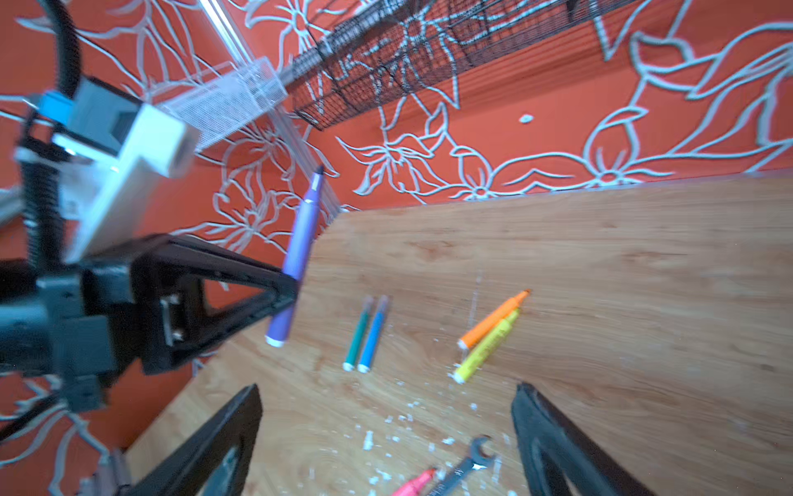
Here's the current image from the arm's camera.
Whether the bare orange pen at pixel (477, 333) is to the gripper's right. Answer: Yes.
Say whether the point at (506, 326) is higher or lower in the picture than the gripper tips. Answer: Higher.
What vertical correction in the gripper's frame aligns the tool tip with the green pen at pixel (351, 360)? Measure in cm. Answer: Down 26.9 cm.
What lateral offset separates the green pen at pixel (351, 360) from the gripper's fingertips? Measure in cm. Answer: Left 5.3 cm.
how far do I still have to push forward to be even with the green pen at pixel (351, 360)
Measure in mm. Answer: 250 mm.
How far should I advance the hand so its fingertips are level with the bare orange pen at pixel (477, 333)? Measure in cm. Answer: 21.7 cm.
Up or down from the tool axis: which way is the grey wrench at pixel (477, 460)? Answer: Down.
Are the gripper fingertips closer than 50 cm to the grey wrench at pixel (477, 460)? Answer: Yes.
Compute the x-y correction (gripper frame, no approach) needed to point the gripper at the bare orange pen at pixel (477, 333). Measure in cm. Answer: Right 12.5 cm, down 18.5 cm.
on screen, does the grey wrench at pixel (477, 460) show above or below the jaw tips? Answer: Below.
